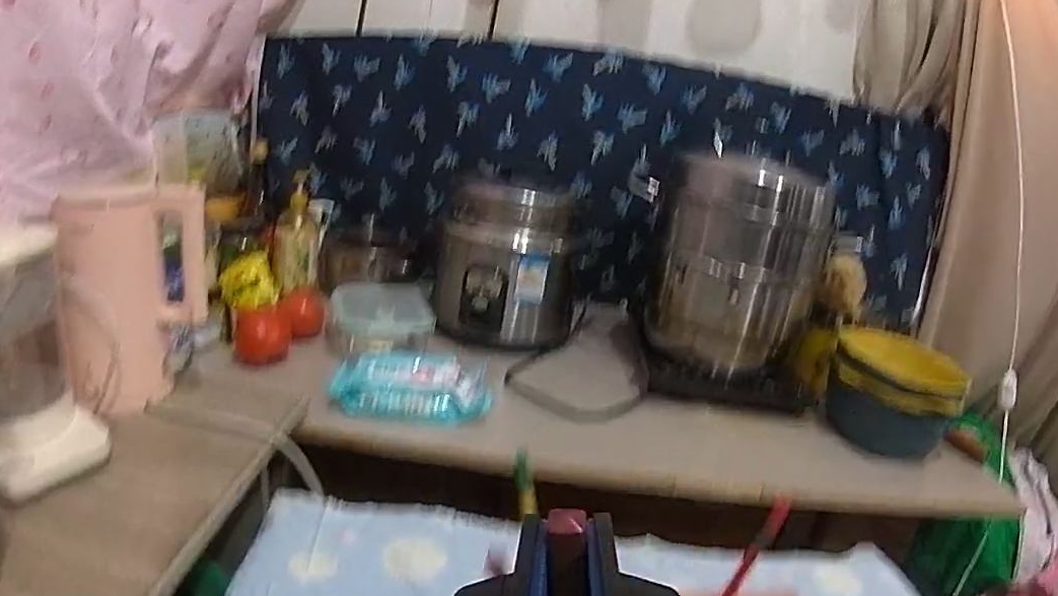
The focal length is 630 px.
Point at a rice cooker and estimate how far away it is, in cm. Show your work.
Position in the image: (505, 279)
Edge pixels: (497, 346), (515, 183)
Apparent size = √((515 − 497)² + (346 − 183)²) = 164 px
True size ≈ 25.7 cm
Depth = focal length × true size / apparent size = 630 × 25.7 / 164 = 98.7 cm
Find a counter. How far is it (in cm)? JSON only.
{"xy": [667, 442], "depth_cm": 82.1}
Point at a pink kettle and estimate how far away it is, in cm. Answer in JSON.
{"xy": [130, 300], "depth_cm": 55.0}
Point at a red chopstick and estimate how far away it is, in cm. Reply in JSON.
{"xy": [754, 553], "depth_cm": 36.0}
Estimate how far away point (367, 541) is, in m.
0.552
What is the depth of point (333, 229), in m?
1.168
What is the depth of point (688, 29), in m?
1.169
